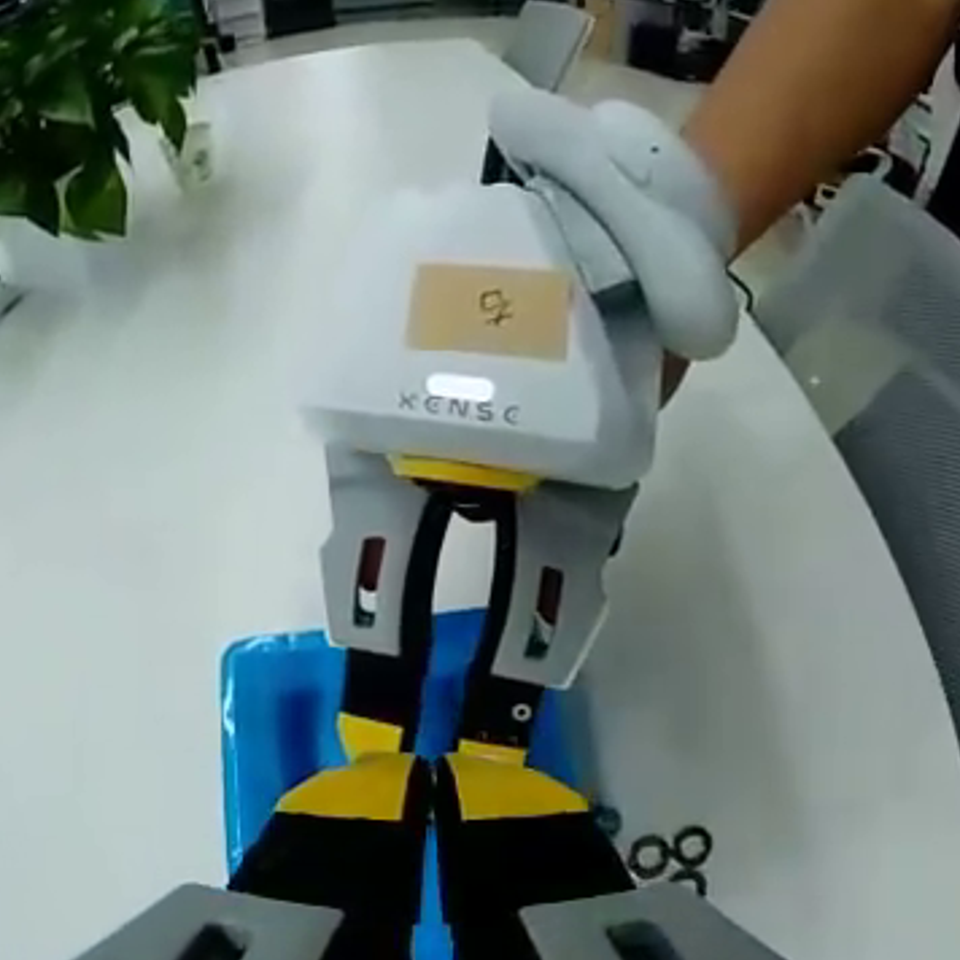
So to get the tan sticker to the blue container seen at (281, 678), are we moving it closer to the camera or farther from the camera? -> farther
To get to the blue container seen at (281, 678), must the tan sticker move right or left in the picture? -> left
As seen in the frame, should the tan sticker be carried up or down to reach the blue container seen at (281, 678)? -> down
